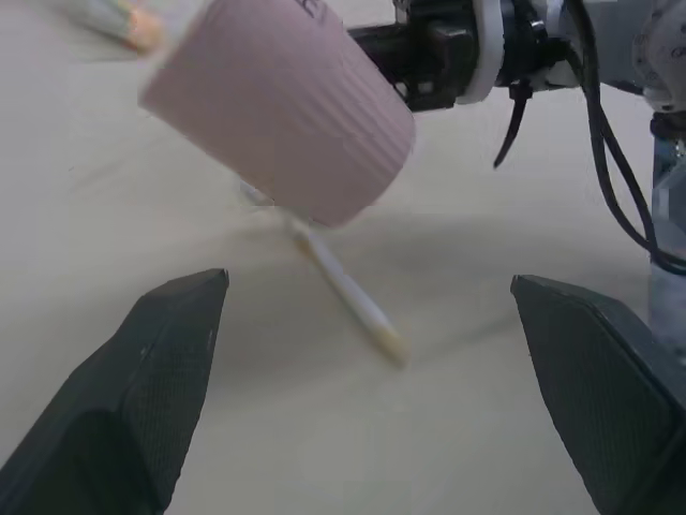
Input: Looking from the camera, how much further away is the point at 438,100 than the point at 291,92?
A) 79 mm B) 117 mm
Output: A) 79 mm
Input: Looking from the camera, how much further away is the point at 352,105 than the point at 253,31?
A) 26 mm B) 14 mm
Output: A) 26 mm
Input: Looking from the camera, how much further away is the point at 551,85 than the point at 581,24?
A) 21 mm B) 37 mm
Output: B) 37 mm
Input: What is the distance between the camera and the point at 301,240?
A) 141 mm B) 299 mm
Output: B) 299 mm
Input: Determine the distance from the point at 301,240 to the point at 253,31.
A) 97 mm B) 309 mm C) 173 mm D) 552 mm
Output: C) 173 mm
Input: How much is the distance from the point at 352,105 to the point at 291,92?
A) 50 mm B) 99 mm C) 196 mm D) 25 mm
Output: D) 25 mm
